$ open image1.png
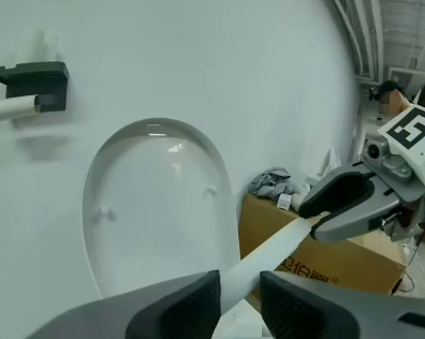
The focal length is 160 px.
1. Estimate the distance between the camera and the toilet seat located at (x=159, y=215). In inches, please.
about 14.3in
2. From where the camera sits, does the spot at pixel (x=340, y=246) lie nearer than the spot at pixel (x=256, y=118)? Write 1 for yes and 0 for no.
1
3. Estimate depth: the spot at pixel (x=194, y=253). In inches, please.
about 16.8in
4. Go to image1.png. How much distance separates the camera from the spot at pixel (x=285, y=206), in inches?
about 28.9in
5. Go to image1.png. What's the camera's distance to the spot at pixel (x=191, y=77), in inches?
about 22.5in
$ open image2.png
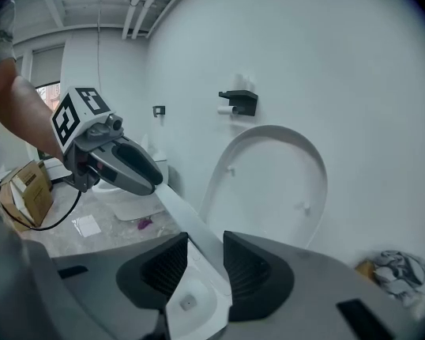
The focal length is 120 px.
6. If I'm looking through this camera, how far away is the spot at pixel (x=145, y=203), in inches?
about 44.1in
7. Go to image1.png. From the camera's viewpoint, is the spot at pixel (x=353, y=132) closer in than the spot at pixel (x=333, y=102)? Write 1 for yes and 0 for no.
0
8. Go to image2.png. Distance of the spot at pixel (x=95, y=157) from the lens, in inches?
about 4.5in
